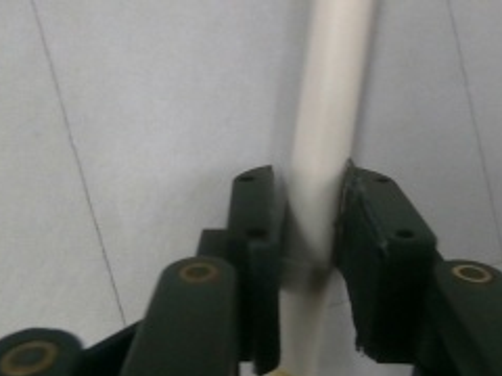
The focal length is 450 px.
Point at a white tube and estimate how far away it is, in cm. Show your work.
Pixel: (312, 180)
Endpoints: (287, 186), (337, 193)
Size in the image = sqrt((337 - 287)**2 + (193 - 186)**2) = 50 px
Physical size ~ 1.0 cm
Depth = focal length * physical size / size in the image = 450 * 1.0 / 50 = 9.0 cm
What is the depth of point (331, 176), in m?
0.090
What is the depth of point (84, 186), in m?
0.106
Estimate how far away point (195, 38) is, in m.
0.102
